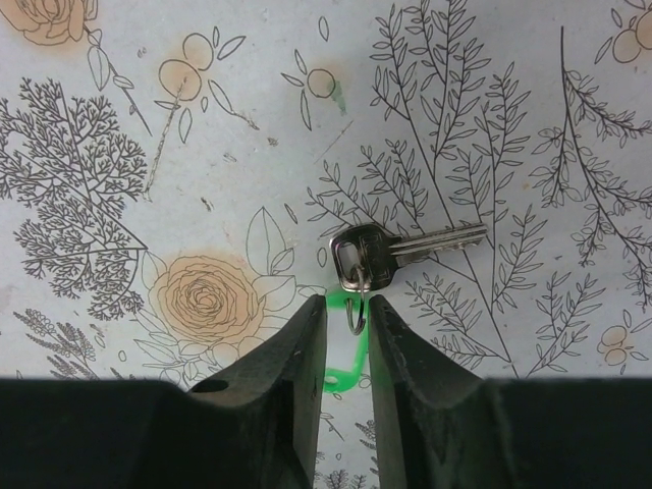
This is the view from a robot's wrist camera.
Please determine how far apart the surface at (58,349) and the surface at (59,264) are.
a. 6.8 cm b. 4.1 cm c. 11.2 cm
b
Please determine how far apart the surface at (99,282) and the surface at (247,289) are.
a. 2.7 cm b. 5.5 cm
b
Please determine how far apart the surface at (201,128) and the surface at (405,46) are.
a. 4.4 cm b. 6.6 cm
b
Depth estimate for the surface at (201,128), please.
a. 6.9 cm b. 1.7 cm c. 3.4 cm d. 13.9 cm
d
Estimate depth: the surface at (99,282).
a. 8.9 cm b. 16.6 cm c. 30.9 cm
b
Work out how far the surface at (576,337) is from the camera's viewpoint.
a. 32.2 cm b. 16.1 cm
b
